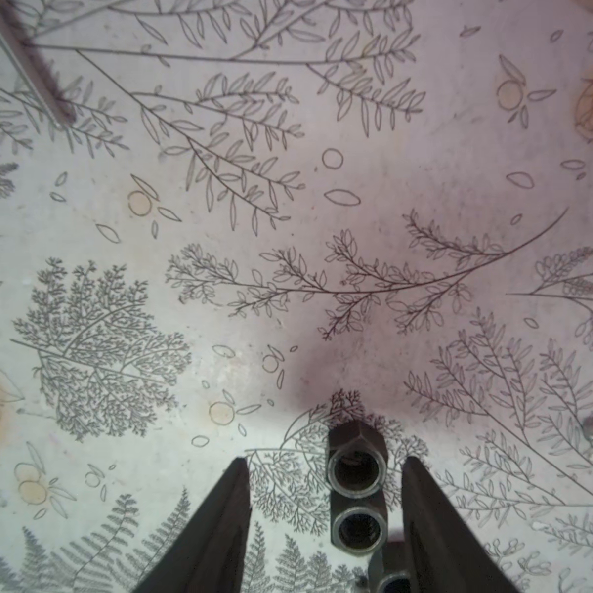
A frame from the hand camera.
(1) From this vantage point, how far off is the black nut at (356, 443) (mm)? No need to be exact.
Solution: 112 mm
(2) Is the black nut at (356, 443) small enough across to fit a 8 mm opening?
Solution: no
